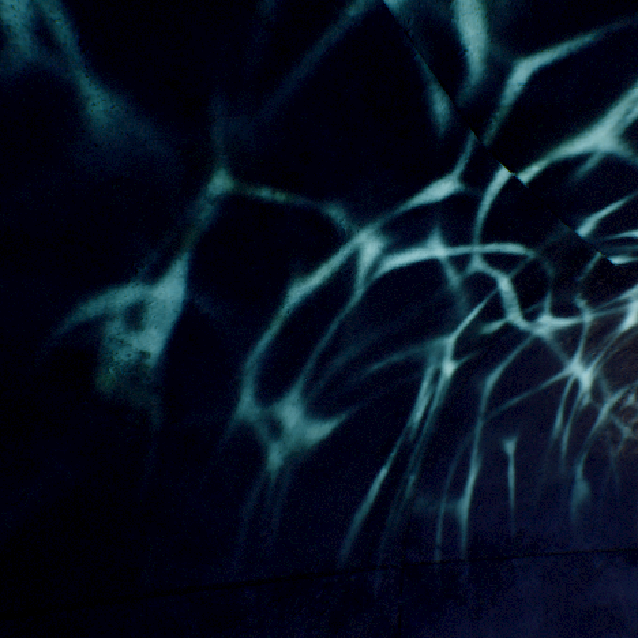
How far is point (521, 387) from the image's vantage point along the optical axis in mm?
3015

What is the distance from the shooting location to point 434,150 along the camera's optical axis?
1.67 metres

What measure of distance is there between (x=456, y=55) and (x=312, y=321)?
125cm

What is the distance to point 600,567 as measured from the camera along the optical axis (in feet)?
11.3

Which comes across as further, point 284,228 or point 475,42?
point 284,228

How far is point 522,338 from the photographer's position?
2783 mm

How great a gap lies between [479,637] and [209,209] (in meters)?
3.27

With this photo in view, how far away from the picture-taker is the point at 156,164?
143 cm

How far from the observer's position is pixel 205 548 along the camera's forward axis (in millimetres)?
2129

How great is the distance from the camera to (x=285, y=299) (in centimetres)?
198

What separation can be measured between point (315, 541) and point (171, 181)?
6.67ft

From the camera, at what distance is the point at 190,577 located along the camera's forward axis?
6.85 feet

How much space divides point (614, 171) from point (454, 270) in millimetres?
821

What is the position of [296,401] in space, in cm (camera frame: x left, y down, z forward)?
(11, 42, 227)

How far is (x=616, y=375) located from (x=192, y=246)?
327cm

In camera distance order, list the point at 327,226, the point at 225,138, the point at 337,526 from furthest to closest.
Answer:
the point at 337,526 > the point at 327,226 > the point at 225,138

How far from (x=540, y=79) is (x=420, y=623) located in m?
3.13

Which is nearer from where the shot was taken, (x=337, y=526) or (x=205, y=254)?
(x=205, y=254)

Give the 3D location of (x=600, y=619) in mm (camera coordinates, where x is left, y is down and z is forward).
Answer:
(-2225, 2366, 3337)

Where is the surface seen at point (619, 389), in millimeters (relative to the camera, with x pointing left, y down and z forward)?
(-2402, 557, 3311)

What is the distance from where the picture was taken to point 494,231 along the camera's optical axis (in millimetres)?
2075

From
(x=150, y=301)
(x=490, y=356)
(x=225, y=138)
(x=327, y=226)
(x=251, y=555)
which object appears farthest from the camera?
(x=490, y=356)

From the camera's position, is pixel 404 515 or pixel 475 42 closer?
pixel 475 42
